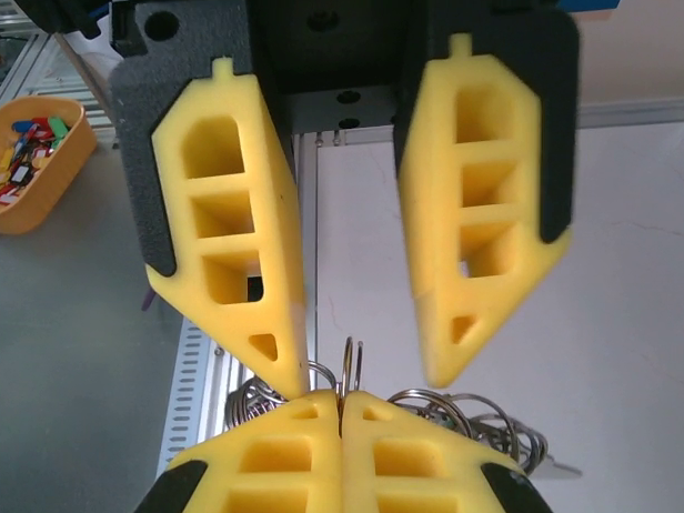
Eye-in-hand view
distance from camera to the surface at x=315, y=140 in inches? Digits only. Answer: 28.1
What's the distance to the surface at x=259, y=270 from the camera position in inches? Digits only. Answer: 3.7
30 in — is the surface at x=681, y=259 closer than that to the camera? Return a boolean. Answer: true
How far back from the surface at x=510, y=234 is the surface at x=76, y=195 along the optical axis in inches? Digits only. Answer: 23.5
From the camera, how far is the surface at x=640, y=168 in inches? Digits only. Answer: 25.1
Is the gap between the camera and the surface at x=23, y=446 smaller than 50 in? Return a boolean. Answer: true
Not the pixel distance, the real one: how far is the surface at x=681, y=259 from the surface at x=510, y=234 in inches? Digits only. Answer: 24.4
